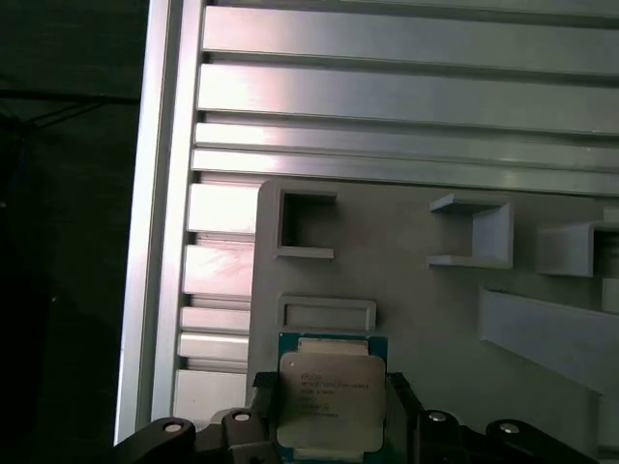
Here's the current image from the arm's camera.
Operator: Guess how far the point at (x=67, y=275) is from the lens. Give it in cm.
Robot: 108.4 cm
Operator: which of the point at (x=477, y=25) and the point at (x=273, y=393) does the camera see from farther away
Robot: The point at (x=477, y=25)
Operator: Report the depth value at the point at (x=470, y=73). Give it in cm.
Robot: 25.3 cm
Operator: The point at (x=598, y=131) — depth (cm)?
Robot: 24.7 cm
Operator: Estimate the camera's range to the point at (x=290, y=172). Give it in cm.
Robot: 24.9 cm
Operator: camera to the point at (x=188, y=21) distance pls
Give it in cm.
Robot: 25.3 cm
